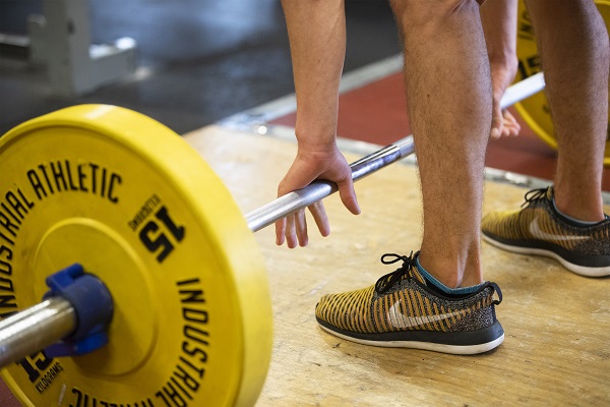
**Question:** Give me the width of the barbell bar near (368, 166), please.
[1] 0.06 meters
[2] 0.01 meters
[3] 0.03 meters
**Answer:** 3

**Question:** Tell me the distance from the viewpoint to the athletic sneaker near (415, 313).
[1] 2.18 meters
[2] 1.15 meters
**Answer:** 1

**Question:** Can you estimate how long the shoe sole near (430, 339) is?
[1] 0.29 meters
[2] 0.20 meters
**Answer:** 1

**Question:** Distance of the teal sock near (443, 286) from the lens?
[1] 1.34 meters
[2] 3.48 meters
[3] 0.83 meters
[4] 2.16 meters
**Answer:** 4

